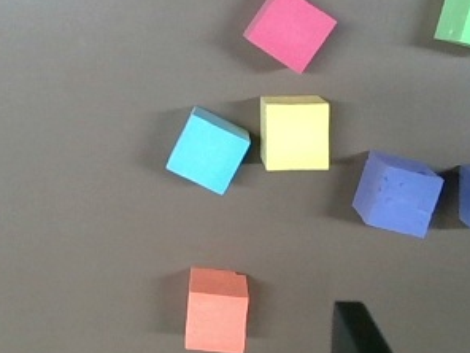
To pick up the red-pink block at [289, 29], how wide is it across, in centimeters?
6.3 cm
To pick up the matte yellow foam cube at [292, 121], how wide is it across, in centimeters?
6.1 cm
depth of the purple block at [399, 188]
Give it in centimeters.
59.0 cm
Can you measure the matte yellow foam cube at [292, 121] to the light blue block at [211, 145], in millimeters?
80 mm
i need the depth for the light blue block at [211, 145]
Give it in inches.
23.1 in
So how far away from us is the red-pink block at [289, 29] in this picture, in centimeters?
56.9 cm
